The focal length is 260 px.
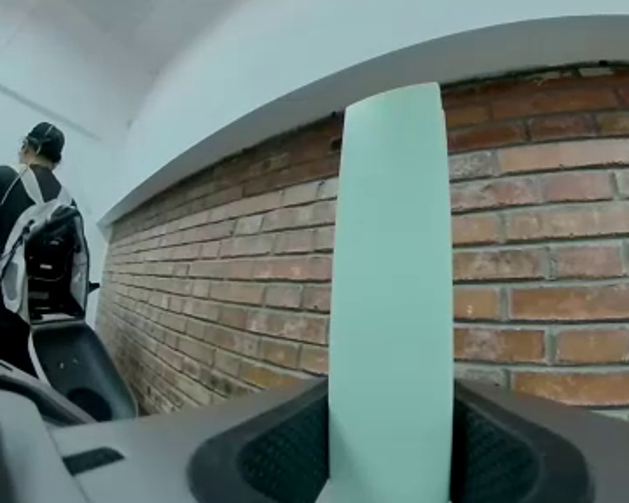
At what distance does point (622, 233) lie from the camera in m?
0.198

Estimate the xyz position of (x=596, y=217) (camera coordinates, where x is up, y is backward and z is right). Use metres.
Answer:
(0.050, -0.227, 0.375)

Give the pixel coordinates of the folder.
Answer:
(392, 339)

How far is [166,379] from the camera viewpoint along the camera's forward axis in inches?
33.21

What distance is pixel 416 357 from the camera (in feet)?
0.257

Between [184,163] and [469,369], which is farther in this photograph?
[184,163]

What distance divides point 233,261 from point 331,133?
0.407 meters

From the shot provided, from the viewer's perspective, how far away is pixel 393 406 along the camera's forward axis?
0.079 metres

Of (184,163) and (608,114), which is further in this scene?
(184,163)

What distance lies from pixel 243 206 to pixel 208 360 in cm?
42.3

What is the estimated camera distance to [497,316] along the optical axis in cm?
29.5

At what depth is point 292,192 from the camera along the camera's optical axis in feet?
2.089

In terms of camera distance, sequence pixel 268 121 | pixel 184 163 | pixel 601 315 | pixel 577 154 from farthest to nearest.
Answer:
pixel 184 163, pixel 268 121, pixel 577 154, pixel 601 315

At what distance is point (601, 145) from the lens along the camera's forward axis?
23.1 cm

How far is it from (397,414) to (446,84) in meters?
0.557

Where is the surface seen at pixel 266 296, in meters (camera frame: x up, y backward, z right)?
(-0.097, -0.600, -0.108)

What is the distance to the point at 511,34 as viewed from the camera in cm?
25.9

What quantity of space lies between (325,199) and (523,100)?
431mm
